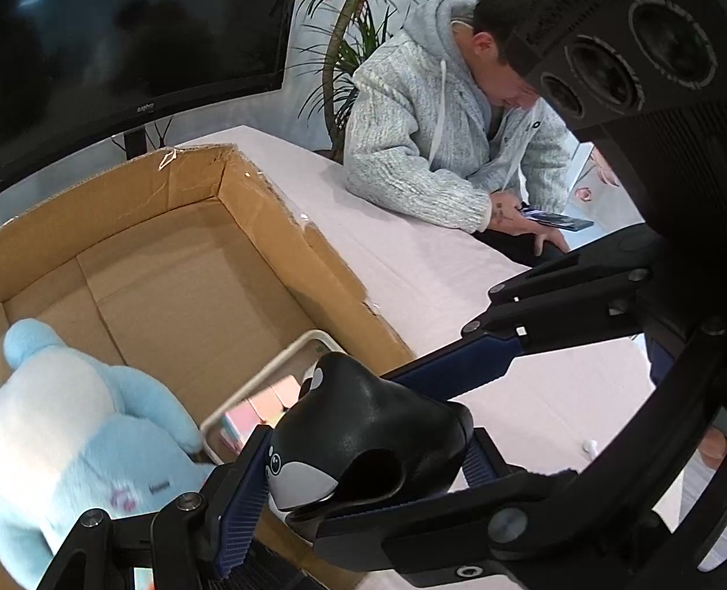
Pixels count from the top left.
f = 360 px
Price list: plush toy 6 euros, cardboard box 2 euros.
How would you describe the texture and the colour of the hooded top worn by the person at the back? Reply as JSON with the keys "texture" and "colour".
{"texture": "chunky flecked knit", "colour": "light grey"}
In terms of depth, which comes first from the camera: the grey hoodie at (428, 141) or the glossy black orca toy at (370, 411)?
the glossy black orca toy
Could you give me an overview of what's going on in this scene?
A robotic gripper is holding a black and white orca-like toy over a table with a pale covering. Beside it is an open cardboard box containing a light-blue plush toy and a small container of pastel-coloured items. In the background, someone in a grey hooded top looks down near a potted plant and a dark screen.
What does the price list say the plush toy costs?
6 euros
